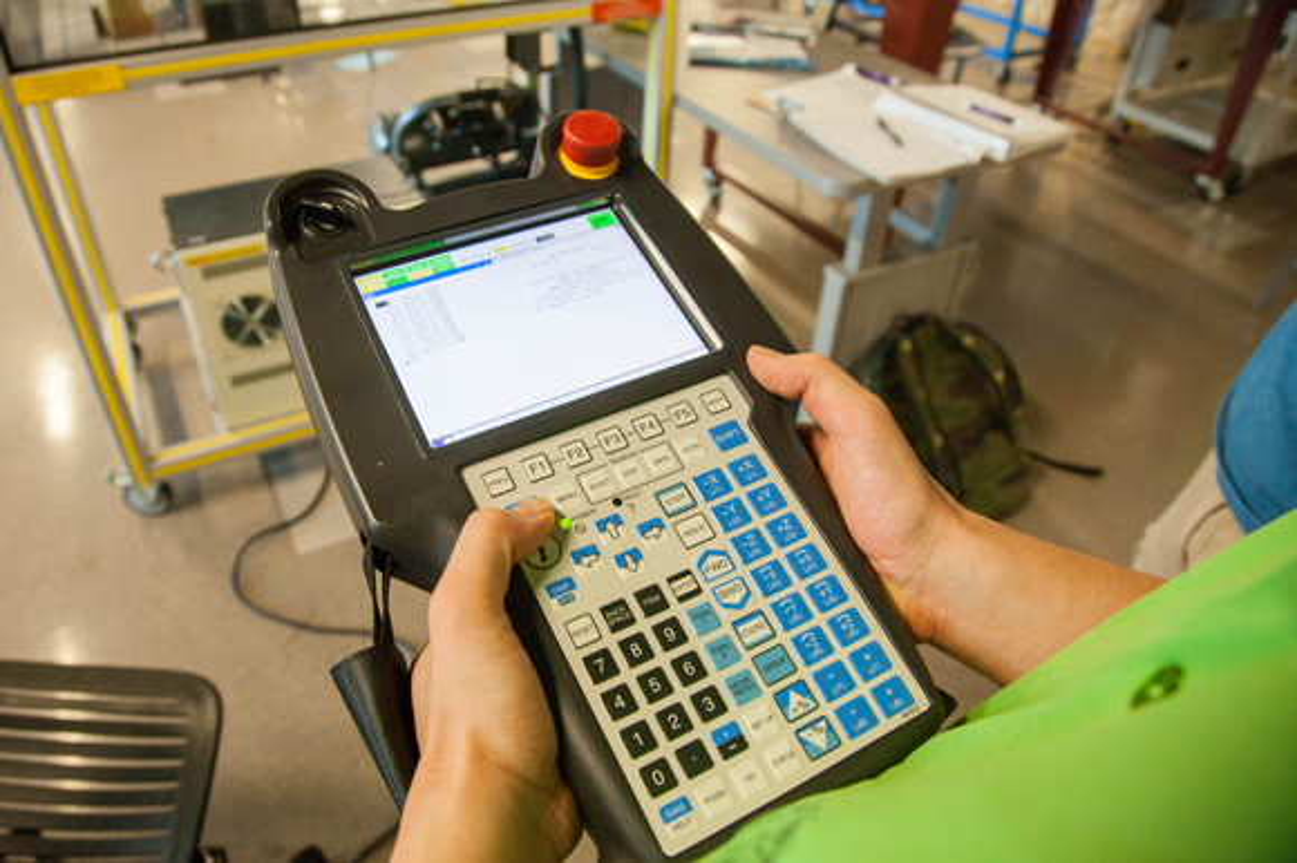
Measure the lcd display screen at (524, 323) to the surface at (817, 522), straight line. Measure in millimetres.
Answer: 148 mm
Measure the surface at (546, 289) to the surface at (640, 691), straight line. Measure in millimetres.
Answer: 177 mm
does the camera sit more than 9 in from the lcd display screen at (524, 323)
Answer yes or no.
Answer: yes
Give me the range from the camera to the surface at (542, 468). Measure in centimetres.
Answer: 38.6 cm
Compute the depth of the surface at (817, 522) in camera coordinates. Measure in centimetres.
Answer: 39.7 cm
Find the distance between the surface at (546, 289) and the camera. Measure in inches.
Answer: 16.7 in
